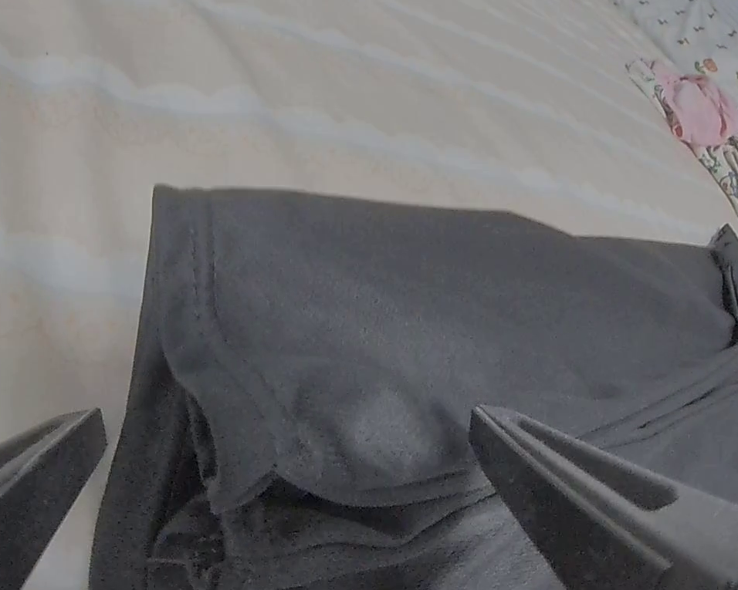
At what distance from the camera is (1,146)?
0.292ft

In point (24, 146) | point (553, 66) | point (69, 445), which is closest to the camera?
point (69, 445)

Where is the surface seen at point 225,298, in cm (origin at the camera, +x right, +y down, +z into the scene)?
(-3.7, 0.2, 10.2)

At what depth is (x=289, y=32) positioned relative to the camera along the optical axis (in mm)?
179

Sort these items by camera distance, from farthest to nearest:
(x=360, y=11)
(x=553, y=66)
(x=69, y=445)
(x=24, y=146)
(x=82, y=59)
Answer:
1. (x=553, y=66)
2. (x=360, y=11)
3. (x=82, y=59)
4. (x=24, y=146)
5. (x=69, y=445)

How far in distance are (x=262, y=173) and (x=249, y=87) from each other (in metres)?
0.05

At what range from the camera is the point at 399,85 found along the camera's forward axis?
0.20m

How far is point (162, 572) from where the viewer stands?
0.256ft

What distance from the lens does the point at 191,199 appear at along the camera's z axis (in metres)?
0.11

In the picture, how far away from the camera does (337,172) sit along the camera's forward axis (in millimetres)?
153

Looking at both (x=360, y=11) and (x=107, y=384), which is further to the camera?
(x=360, y=11)

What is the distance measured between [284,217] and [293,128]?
0.05 meters

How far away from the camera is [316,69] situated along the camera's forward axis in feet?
0.57

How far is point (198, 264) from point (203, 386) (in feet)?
0.11

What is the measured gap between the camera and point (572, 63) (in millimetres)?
387

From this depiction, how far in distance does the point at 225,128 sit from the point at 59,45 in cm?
8.2

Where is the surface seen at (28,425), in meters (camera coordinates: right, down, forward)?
(-0.078, 0.035, 0.074)

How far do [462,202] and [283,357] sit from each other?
11.8 cm

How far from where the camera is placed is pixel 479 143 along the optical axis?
213mm

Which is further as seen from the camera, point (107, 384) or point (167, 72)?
point (167, 72)

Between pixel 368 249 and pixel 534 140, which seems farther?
pixel 534 140

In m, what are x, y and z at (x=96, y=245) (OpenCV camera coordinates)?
(-0.078, -0.012, 0.098)

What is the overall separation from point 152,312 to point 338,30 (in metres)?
0.19
